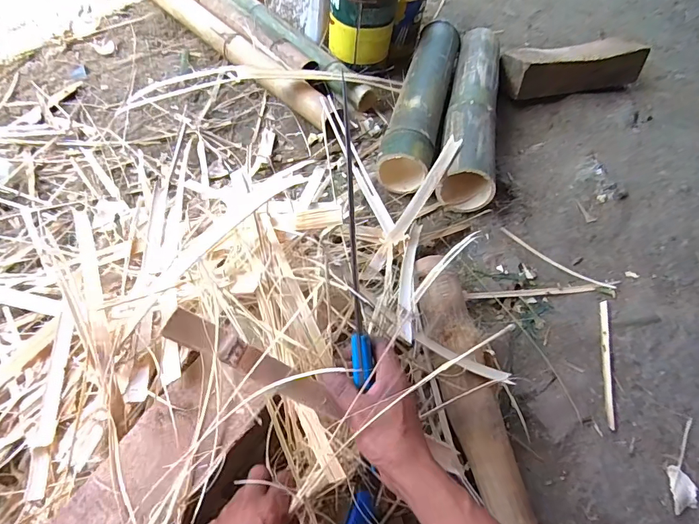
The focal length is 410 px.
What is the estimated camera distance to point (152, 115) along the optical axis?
979 millimetres

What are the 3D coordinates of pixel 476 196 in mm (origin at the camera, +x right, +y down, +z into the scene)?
(267, -138, 861)

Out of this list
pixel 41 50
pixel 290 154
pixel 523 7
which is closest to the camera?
pixel 290 154

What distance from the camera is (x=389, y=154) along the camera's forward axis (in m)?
0.824

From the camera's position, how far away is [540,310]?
79.7cm

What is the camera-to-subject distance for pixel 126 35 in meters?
1.142

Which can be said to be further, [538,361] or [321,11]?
[321,11]

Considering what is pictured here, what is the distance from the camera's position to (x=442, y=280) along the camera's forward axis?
70.1cm

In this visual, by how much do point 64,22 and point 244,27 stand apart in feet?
1.871

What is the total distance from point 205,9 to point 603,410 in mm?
1368

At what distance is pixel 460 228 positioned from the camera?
86.6cm

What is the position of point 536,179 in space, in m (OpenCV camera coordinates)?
(0.465, -0.205, 1.019)

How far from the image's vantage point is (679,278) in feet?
2.908

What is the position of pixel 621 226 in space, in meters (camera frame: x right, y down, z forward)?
(0.649, -0.086, 0.976)

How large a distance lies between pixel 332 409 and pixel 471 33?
1186mm

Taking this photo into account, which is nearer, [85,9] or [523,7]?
[85,9]

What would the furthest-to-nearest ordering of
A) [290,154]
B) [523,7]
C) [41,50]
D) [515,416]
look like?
[523,7] > [41,50] > [290,154] > [515,416]

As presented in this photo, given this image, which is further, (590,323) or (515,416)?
(590,323)

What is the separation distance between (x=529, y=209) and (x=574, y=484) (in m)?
0.569

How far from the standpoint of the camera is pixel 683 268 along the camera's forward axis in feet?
2.960

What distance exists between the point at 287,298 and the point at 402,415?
0.556ft

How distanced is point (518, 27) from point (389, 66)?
607 mm

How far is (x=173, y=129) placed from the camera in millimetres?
968
